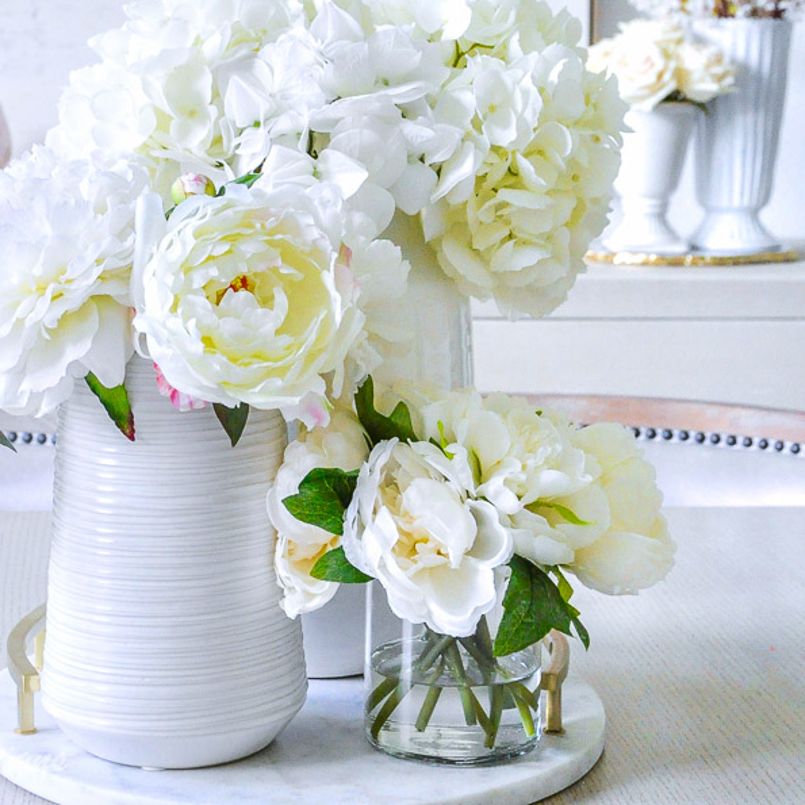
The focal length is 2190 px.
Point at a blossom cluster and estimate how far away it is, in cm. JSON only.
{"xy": [467, 506], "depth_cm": 125.6}
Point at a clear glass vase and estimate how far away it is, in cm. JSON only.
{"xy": [451, 697], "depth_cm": 134.6}
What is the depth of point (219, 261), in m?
1.199
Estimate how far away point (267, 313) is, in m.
1.190
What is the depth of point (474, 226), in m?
1.380
